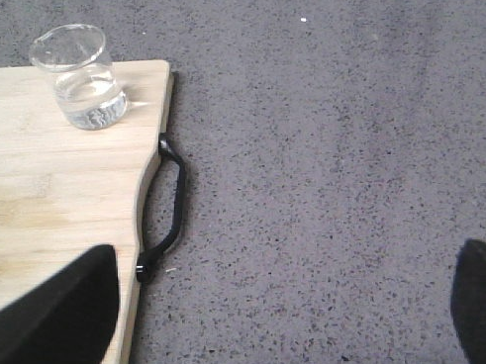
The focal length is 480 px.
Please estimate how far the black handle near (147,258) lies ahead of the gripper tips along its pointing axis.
5.9 in
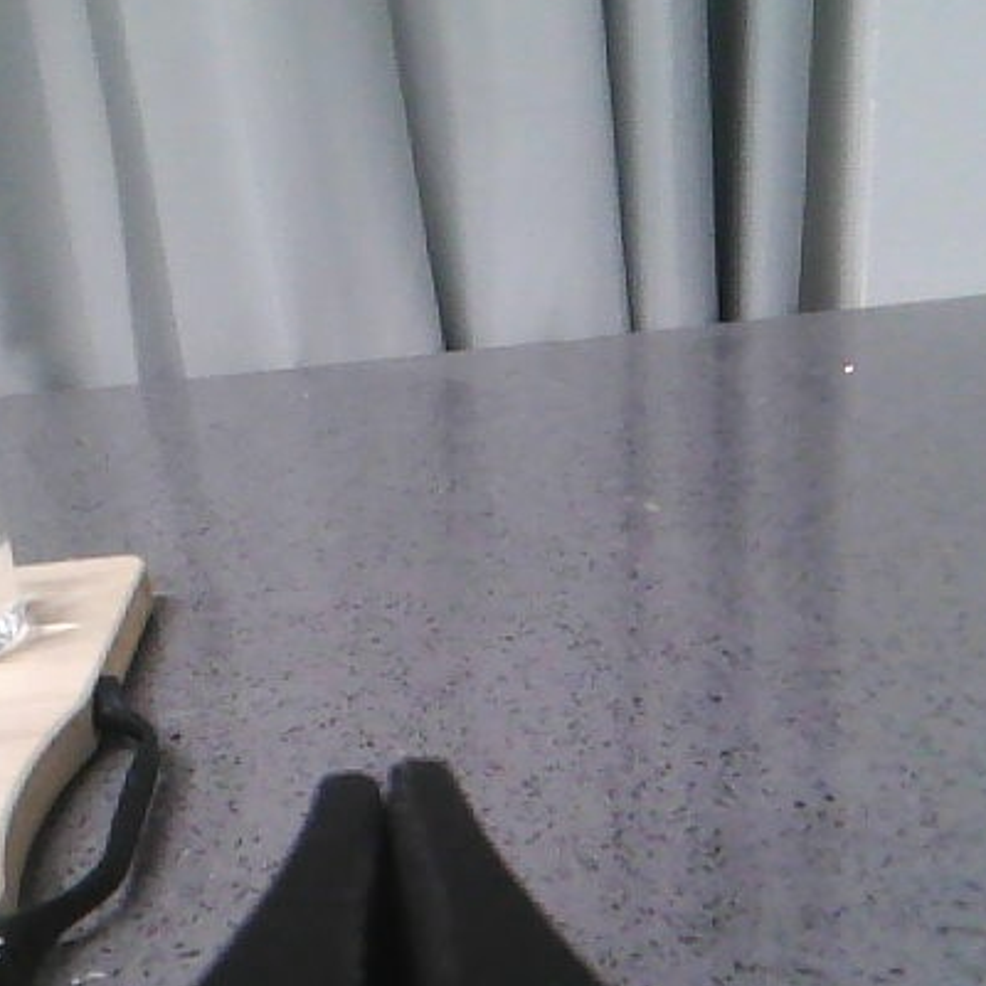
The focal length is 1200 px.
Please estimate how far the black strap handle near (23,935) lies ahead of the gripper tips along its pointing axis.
4.0 in
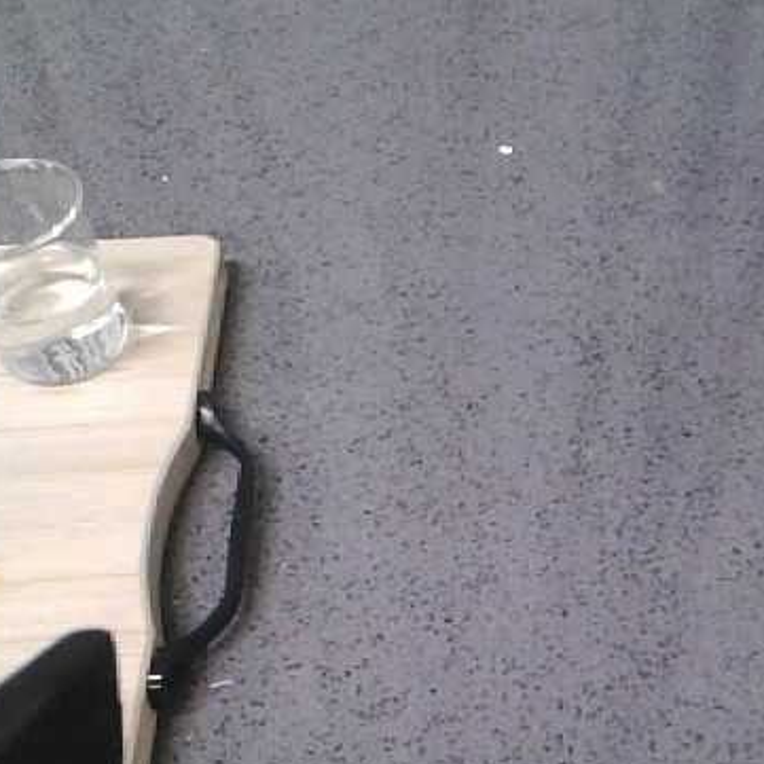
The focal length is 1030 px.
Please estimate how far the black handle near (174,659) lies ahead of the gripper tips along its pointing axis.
6.0 in
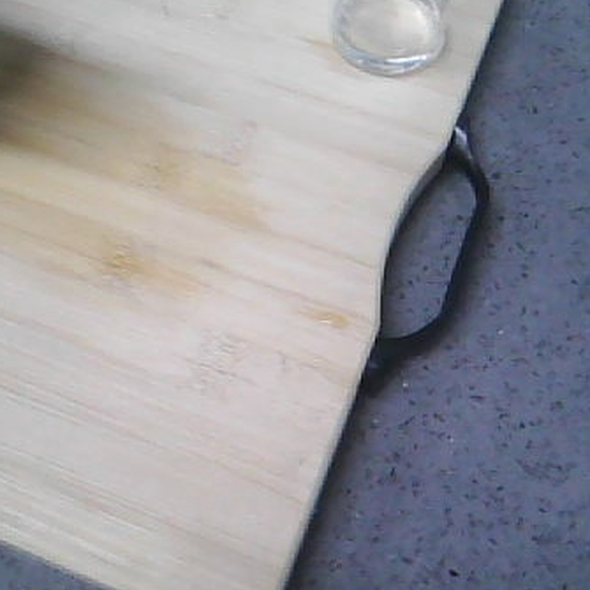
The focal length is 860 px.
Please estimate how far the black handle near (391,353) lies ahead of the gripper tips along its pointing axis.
5.7 in
